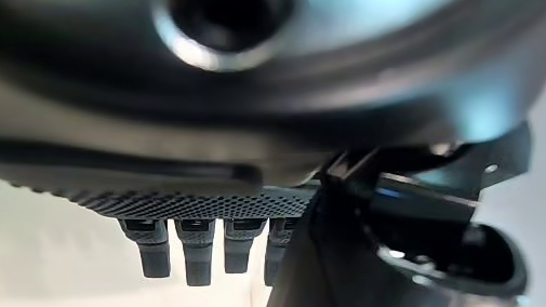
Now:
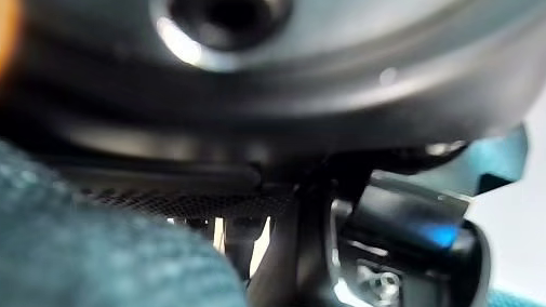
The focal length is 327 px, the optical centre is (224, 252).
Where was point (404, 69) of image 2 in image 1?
moved
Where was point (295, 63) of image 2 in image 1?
moved
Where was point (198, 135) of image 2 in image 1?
on the gripper
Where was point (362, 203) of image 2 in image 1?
moved
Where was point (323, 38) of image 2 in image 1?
moved
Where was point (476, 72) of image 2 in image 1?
moved
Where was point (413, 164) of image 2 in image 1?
on the gripper
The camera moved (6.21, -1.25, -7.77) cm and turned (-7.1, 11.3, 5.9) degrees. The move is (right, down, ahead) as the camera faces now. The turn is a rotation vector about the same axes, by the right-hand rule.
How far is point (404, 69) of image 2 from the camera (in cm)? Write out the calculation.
Same point in image 1: it moved, so can't triangulate
Depth by eye ≈ 4.7 cm
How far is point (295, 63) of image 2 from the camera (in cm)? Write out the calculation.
Same point in image 1: it moved, so can't triangulate
Depth by eye ≈ 4.6 cm
